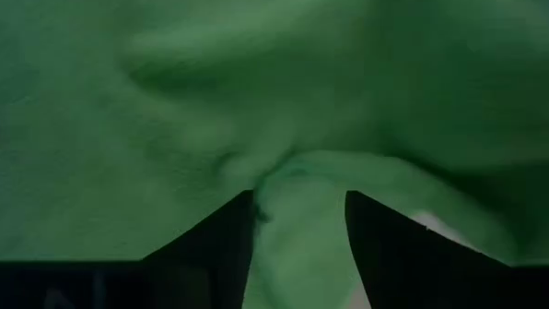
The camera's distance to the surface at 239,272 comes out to 0.080 m.
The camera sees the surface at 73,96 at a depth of 0.097 m.
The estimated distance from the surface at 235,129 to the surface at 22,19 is 0.075 m.
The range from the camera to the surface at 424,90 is 0.121 m.
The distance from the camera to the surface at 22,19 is 0.091 m.
